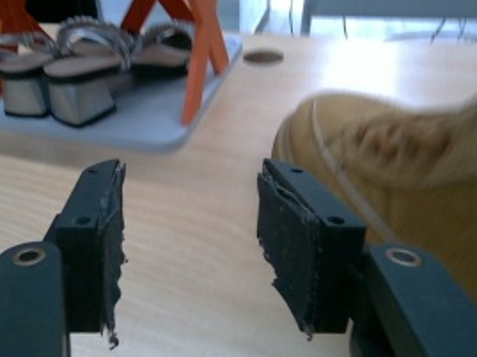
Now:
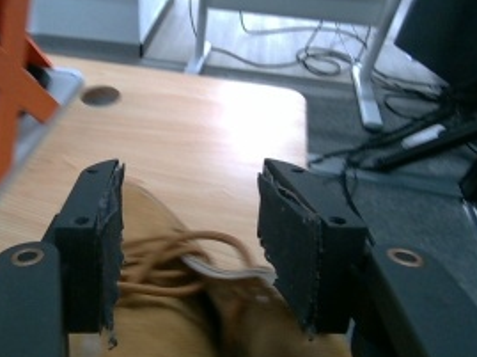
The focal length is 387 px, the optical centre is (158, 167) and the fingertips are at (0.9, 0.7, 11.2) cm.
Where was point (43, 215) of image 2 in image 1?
[232, 148]
